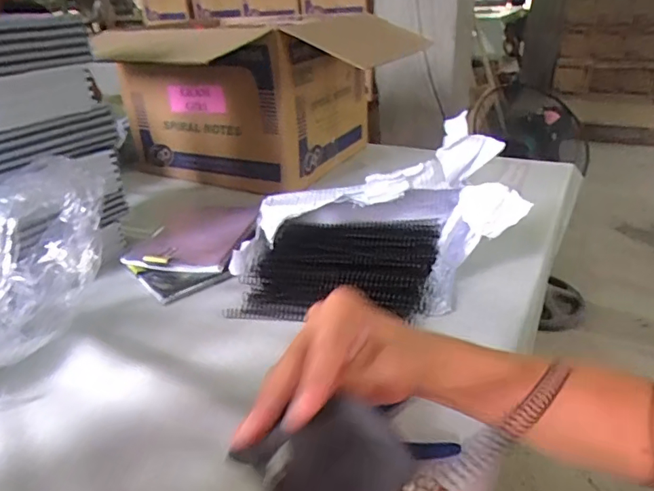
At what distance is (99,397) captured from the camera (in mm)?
489

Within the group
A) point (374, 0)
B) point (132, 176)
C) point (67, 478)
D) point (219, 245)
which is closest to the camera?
point (67, 478)

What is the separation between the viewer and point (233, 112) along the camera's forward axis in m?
0.877

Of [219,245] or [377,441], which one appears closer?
[377,441]

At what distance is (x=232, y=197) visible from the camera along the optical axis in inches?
37.09

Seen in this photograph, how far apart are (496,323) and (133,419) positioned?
40.0 cm

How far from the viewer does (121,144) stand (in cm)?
107.1

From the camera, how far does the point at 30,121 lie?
58.5 cm

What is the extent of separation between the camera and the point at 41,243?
0.573m

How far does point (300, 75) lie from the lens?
85.2 cm

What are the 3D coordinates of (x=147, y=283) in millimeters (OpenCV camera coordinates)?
(-245, 51, 669)

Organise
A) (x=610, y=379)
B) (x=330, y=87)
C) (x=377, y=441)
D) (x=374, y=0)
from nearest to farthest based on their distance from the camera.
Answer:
(x=377, y=441)
(x=610, y=379)
(x=330, y=87)
(x=374, y=0)

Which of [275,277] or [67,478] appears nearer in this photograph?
[67,478]

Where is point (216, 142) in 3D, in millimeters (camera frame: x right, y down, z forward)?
(-209, -195, 921)

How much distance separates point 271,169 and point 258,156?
0.038 meters

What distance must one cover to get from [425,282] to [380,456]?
383 mm

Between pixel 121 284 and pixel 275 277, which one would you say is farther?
pixel 121 284

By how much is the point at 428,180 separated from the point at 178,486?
40.8 cm

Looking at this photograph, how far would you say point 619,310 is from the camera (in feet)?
5.953

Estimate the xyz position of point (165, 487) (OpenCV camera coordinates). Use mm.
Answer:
(-133, 199, 403)

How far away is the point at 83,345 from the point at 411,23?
1.356m

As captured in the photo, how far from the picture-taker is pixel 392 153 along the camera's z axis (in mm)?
1094

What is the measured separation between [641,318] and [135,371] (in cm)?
186.8
